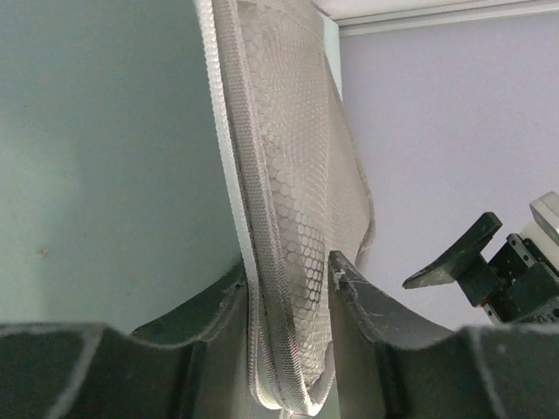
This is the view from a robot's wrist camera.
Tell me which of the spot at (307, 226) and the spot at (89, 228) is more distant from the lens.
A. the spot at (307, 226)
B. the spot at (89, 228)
B

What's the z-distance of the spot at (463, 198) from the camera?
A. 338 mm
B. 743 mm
B

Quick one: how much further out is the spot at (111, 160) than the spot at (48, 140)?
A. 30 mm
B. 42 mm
A

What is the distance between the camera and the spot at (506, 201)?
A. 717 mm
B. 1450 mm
A

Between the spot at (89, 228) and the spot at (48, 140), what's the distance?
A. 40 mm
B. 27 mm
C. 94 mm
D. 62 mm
A

